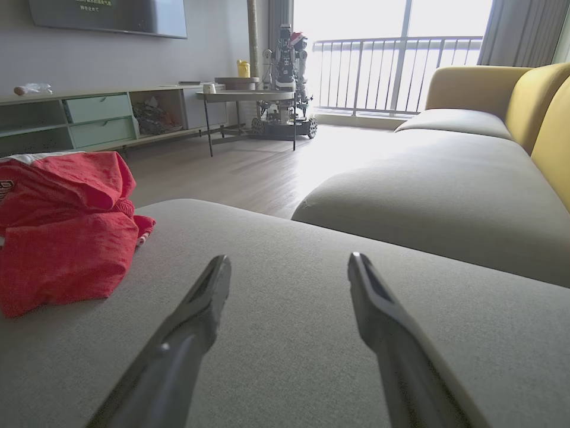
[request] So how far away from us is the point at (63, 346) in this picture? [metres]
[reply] Approximately 0.24 metres.
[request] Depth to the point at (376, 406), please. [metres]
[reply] Approximately 0.19 metres.
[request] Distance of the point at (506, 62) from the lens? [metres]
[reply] The camera is 2.88 metres from the point at (506, 62).
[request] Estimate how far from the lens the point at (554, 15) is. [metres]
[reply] It's 2.58 metres away.
